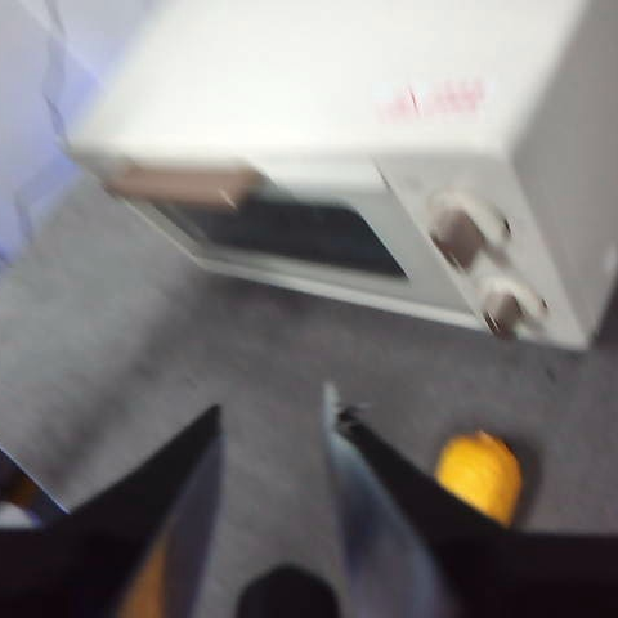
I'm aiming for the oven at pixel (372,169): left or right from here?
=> Right.
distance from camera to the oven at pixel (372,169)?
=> 10.4 inches.
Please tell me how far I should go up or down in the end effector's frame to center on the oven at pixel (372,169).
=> 1.4 inches up.
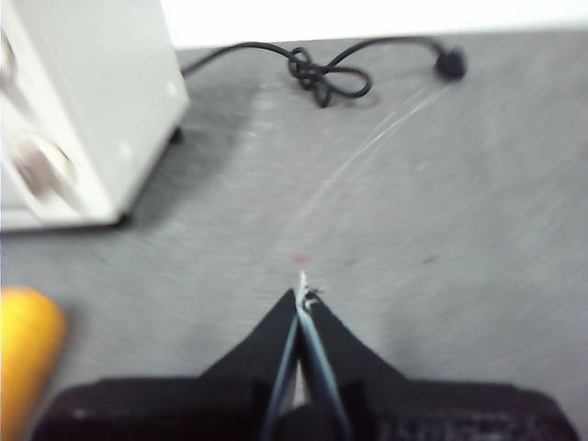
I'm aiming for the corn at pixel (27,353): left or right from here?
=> Left.
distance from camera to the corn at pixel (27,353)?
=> 9.1 inches.
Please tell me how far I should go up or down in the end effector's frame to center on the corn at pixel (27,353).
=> 3.2 inches down.
